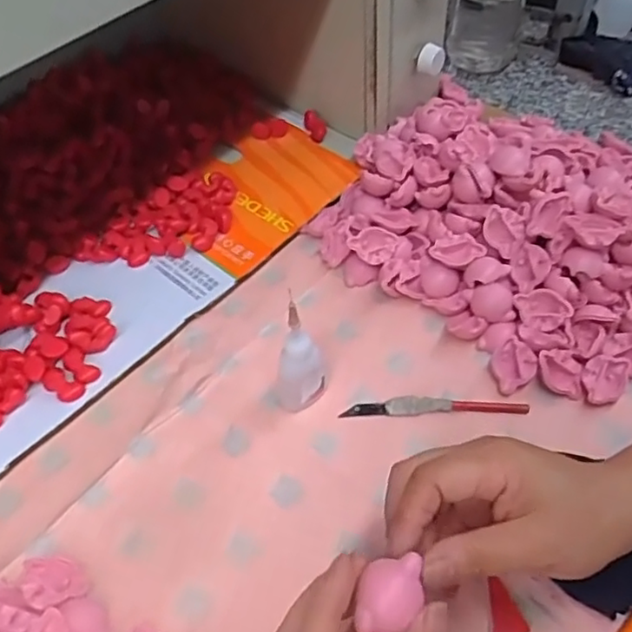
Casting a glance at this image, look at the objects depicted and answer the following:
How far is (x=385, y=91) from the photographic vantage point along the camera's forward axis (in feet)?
1.692

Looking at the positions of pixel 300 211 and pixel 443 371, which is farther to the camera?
pixel 300 211

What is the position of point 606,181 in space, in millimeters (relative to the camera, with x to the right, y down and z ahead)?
(209, -97, 438)

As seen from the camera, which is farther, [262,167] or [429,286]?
[262,167]

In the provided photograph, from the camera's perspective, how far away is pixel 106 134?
0.532 metres

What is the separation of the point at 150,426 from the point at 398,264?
20.8 cm

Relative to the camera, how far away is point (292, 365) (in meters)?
0.374

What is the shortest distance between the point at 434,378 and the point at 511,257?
0.334 feet

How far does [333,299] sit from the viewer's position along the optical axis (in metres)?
0.462

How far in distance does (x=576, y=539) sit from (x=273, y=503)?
0.552 feet

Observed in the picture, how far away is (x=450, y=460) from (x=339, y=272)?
8.43 inches

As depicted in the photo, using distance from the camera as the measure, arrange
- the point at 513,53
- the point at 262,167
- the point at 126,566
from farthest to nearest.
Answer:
the point at 513,53 → the point at 262,167 → the point at 126,566

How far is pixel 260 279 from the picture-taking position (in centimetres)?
47.2

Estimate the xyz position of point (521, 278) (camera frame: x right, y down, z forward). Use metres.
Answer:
(0.143, -0.027, 0.427)

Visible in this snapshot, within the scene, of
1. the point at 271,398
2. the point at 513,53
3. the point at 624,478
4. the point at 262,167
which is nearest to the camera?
the point at 624,478

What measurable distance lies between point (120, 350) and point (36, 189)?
177 mm

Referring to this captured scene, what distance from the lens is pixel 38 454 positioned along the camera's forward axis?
39.3cm

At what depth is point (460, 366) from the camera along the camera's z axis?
426 millimetres

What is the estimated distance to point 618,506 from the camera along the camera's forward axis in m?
0.289

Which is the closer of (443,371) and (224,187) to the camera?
(443,371)

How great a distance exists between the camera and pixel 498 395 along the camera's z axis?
0.406 metres

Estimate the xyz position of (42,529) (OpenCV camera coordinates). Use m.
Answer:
(-0.162, 0.127, 0.370)

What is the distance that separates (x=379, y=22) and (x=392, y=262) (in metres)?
0.184
